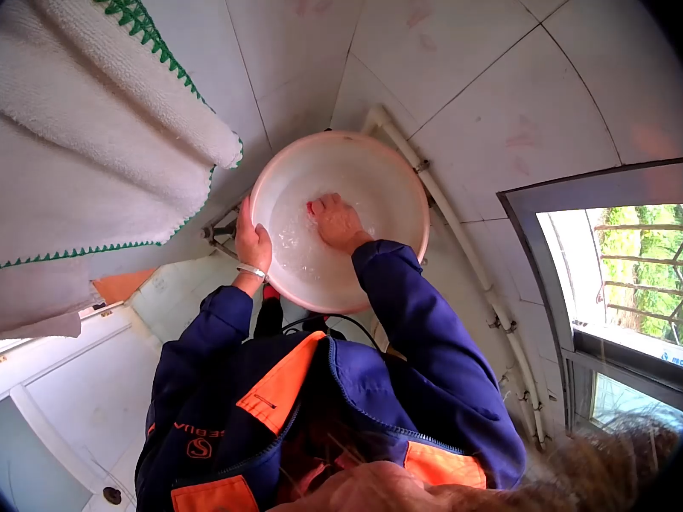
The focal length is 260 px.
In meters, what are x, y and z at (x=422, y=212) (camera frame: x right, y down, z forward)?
(0.155, -0.081, 0.479)

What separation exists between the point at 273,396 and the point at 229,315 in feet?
0.683

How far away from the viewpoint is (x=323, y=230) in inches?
20.66

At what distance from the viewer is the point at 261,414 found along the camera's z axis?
176 millimetres

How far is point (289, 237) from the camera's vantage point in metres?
0.537

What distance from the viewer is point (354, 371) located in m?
0.252

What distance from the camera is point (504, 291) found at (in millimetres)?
489

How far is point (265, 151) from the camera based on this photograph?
585 mm

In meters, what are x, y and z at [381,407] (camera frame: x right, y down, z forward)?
(0.040, 0.143, 0.217)

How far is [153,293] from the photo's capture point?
116.1 cm

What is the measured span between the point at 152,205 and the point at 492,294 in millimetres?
641

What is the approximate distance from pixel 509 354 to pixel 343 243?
1.948ft

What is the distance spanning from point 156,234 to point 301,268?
298 millimetres

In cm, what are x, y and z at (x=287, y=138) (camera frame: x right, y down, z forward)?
(-13.5, -30.3, 61.9)

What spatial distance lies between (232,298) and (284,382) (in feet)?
0.691

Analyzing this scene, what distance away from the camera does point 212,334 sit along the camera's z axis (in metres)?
0.352

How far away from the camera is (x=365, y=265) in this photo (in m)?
0.457
